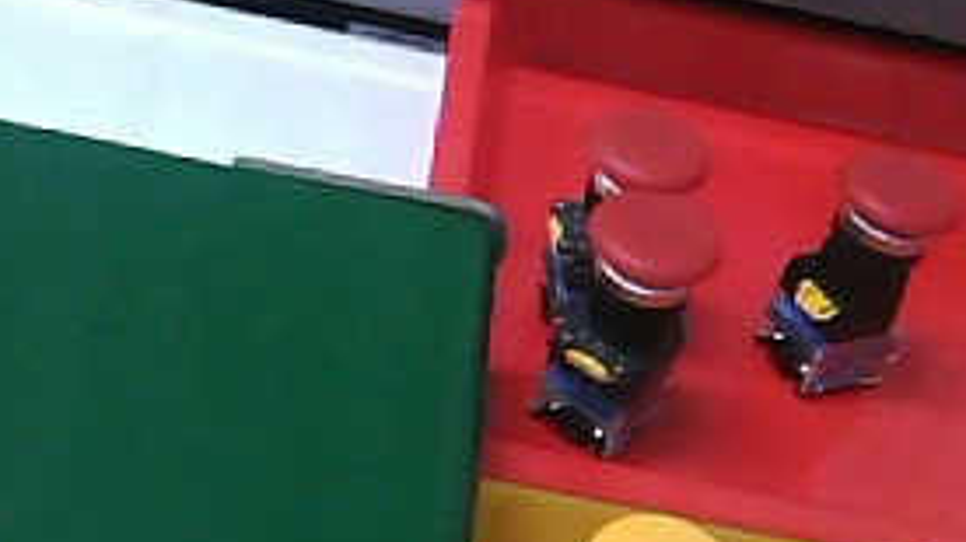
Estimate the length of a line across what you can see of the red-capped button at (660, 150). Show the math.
Actual size ≈ 3.5 cm
Edge pixels: (593, 150), (708, 150)
Apparent size = 708 - 593 = 115 px
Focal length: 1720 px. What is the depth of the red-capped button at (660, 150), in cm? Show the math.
Distance from the camera = focal length · actual size / apparent size = 1720 · 3.5 / 115 = 52.3 cm
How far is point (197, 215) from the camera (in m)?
0.46
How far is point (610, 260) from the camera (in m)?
0.48
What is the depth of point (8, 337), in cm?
42.1
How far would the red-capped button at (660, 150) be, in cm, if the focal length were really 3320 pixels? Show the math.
Distance from the camera = focal length · actual size / apparent size = 3320 · 3.5 / 115 = 101.0 cm
